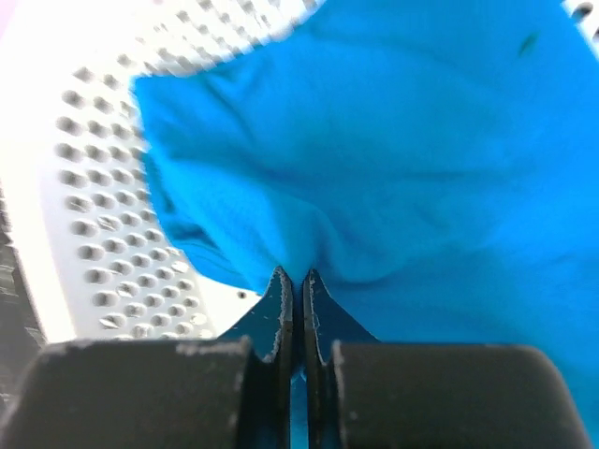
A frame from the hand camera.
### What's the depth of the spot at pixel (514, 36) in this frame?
15.3 cm

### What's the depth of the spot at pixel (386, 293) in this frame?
17.7 cm

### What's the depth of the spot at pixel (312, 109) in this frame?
17.2 cm

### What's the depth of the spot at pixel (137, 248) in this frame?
18.5 cm

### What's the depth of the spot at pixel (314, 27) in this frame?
16.7 cm

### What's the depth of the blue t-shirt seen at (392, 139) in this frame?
17.1 cm

